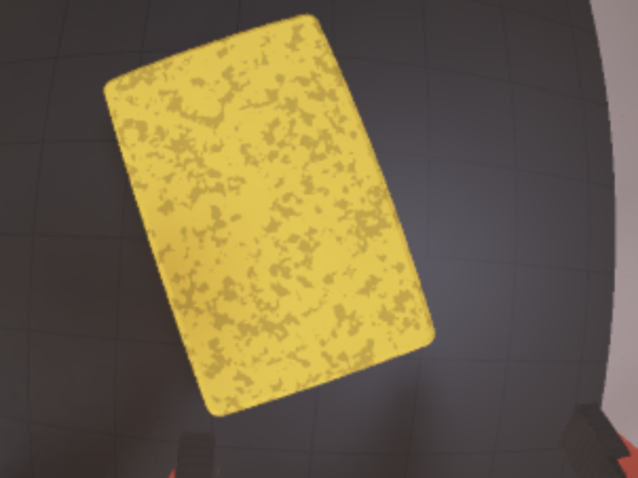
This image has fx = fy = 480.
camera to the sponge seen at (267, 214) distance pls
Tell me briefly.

The sponge seen at (267, 214) sits about 13.0 cm away.

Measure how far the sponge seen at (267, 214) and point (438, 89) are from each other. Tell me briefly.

Roughly 9.1 cm in a straight line.

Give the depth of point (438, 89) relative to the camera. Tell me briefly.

I'd say 17.6 cm.

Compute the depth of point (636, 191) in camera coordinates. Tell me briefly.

I'd estimate 94.4 cm.

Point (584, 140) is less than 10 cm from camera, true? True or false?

False

